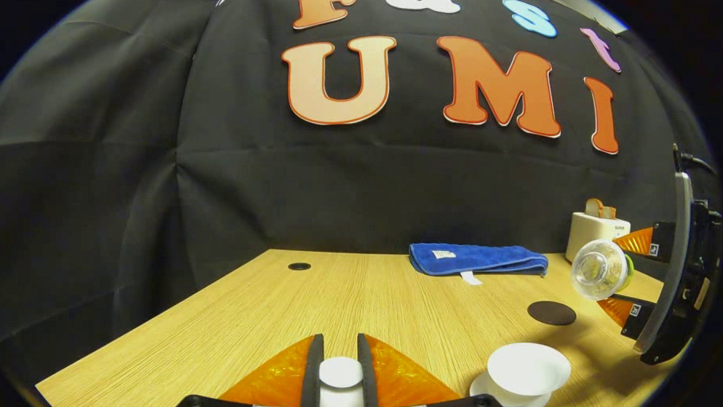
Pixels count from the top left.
<question>camera to point 473,319 distance pls
No need to be exact. Answer in a sentence.</question>
<answer>Judging by eye, point 473,319 is 13 inches from the camera.</answer>
<question>quick q: point 438,363 under 6 inches from the cam? Return a boolean.</question>
<answer>False</answer>
<question>What is the distance between the camera and point 137,189? No need to be exact. Answer in a sentence.</question>
<answer>Relative to the camera, point 137,189 sits at a depth of 17 inches.</answer>
<question>Need depth of point 504,147 from the camera. No need to be exact. Answer in a sentence.</question>
<answer>Relative to the camera, point 504,147 sits at a depth of 23 inches.</answer>
